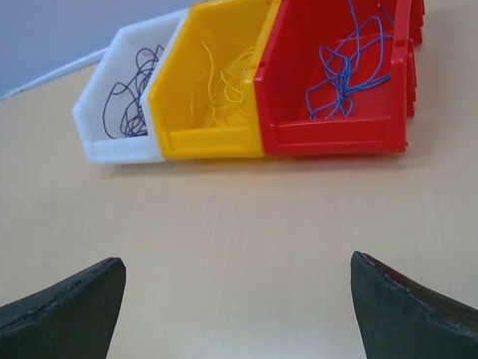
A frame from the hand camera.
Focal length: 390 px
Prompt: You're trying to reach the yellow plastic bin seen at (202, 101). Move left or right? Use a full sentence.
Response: Measured against the claw, the yellow plastic bin seen at (202, 101) lies left.

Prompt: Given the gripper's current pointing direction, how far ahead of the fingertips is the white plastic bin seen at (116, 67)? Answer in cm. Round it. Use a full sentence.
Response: The forward offset of the white plastic bin seen at (116, 67) from the gripper's fingertips along the gripper's pointing direction is 37 cm.

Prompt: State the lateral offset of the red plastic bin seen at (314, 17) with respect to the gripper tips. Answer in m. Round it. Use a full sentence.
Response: To be in line with the red plastic bin seen at (314, 17), the fingertips should slide 0.07 m right.

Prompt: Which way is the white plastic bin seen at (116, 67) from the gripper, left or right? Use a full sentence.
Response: The lateral correction needed for the white plastic bin seen at (116, 67) is to the left.

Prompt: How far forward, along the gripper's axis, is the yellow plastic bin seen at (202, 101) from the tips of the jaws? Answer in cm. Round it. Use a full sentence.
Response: Measured along the approach axis, the fingertips are short of the yellow plastic bin seen at (202, 101) by 29 cm.

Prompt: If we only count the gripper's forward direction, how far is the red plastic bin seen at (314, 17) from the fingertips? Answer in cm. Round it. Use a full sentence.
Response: Counting only the direction the gripper points, the red plastic bin seen at (314, 17) is ahead of the jaw tips by 33 cm.

